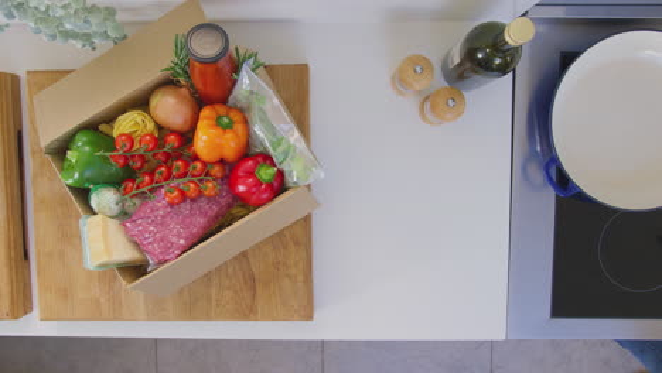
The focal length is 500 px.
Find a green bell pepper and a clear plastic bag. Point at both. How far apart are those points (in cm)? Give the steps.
Green bell pepper: pixel (91, 161), depth ≈ 86.1 cm
Clear plastic bag: pixel (273, 129), depth ≈ 83.4 cm
Difference across the image ≈ 32.2 cm
Depth difference = 86.1 − 83.4 = 2.7 cm
Distance = √(difference across the image² + depth difference²) = √(32.2² + 2.7²) = 32.3 cm
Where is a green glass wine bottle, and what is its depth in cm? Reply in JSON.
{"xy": [487, 52], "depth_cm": 78.5}
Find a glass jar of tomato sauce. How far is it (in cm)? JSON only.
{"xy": [211, 62], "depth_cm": 73.8}
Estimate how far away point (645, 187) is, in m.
0.926
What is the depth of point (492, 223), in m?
0.972
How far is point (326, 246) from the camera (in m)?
0.981
